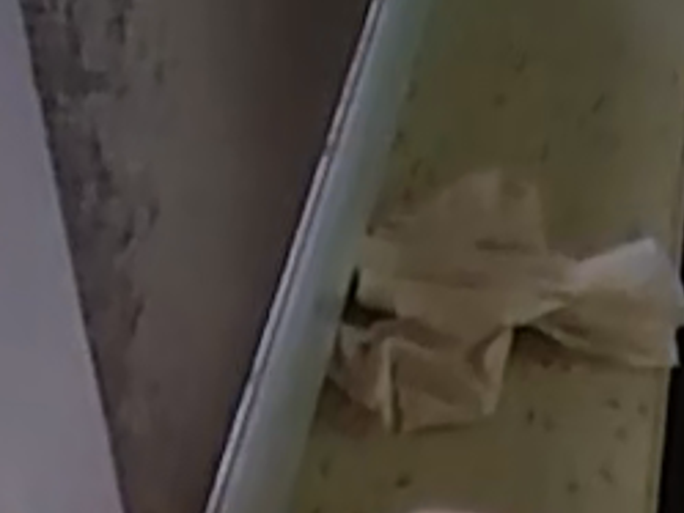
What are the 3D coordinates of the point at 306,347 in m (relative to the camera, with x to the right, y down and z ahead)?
(-0.012, 0.031, 0.597)

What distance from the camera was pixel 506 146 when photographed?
2.276ft

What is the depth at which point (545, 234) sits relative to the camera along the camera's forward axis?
2.147ft

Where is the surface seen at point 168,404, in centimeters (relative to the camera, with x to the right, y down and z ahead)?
(-4.0, 3.4, 40.5)

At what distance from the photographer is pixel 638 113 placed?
0.709 m

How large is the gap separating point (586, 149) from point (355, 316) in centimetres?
13.9

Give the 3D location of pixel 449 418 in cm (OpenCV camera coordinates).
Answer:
(3.8, 5.7, 59.1)

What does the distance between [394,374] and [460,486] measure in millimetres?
46

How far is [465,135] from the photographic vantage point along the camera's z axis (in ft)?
2.256

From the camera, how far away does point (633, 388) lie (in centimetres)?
60.2

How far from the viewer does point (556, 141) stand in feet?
2.254

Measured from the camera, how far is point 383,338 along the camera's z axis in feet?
1.957

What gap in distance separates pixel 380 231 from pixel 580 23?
26.2 centimetres

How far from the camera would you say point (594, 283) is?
0.596 meters

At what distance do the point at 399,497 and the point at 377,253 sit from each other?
9.7 cm

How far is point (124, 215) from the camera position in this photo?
359 millimetres

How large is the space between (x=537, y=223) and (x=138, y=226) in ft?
1.002

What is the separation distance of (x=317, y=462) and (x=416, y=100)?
17.7 cm
